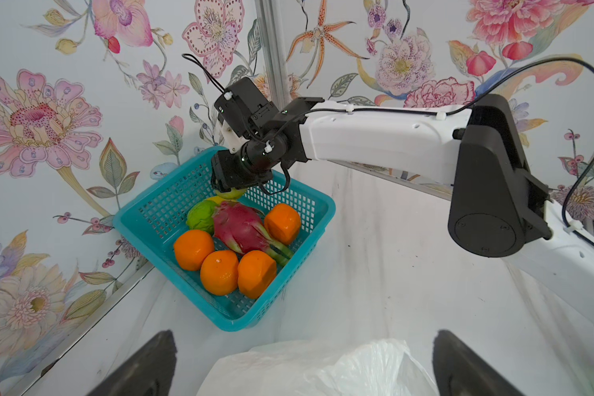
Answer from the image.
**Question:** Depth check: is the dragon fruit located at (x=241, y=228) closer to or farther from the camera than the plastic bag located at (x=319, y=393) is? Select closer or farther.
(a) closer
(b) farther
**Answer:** (b) farther

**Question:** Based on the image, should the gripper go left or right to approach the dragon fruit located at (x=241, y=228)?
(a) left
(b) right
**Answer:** (a) left

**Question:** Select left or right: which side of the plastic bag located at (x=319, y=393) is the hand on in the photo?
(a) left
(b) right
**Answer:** (a) left

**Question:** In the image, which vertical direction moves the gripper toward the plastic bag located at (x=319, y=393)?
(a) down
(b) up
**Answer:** (a) down

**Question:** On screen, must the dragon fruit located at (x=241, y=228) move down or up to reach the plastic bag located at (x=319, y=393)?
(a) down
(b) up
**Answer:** (a) down

